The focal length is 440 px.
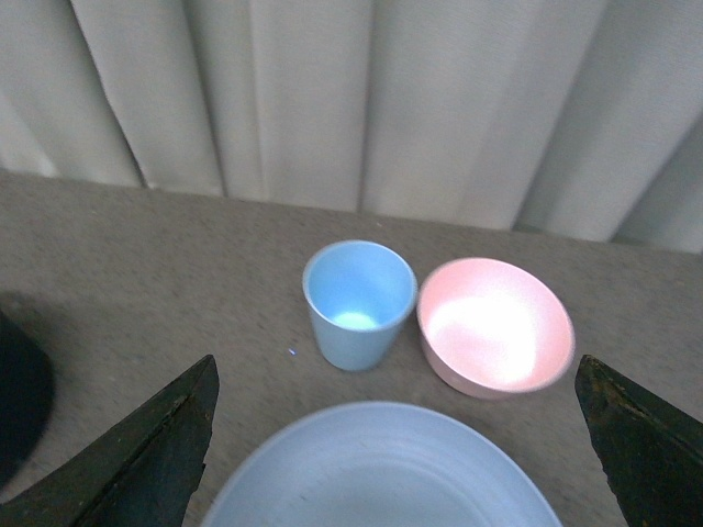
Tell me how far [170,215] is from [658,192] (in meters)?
0.504

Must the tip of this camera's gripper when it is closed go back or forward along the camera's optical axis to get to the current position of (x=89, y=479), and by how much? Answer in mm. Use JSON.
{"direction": "back", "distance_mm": 37}

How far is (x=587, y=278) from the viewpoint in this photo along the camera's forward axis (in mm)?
427

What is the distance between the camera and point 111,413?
0.310 meters

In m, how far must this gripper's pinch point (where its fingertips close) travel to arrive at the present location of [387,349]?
0.228

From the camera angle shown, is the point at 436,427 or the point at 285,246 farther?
the point at 285,246

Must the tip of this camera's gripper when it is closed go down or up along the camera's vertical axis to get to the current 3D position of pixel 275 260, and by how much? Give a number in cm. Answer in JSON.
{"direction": "up", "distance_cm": 3.0}

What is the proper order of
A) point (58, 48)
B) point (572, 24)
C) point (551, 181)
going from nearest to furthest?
point (572, 24), point (58, 48), point (551, 181)

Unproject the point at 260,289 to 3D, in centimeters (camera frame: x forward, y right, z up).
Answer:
(38.8, -8.1, -1.8)

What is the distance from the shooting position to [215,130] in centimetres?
41.4

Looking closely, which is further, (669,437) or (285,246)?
(285,246)

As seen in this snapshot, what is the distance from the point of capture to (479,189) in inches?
16.62

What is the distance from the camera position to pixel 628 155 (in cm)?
39.0

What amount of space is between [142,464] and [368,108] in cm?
36.2

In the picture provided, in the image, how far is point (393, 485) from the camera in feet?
0.935

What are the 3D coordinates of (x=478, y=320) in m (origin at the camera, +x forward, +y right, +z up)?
(0.376, 0.108, -0.044)

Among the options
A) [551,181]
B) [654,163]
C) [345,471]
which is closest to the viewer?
[345,471]

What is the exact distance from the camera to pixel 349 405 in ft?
0.950

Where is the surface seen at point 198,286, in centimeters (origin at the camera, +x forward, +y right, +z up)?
(38.7, -13.6, -1.5)

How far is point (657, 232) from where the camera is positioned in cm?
47.6

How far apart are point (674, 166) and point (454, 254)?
9.34 inches

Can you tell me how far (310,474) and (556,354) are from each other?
7.80 inches

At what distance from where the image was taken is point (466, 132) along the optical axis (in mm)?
375

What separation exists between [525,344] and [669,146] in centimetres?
21.5

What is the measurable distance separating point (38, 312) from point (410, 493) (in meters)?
0.326

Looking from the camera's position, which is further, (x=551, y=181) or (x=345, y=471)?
(x=551, y=181)

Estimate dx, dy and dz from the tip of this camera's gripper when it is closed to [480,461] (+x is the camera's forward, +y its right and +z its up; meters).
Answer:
(0.185, 0.076, -0.104)
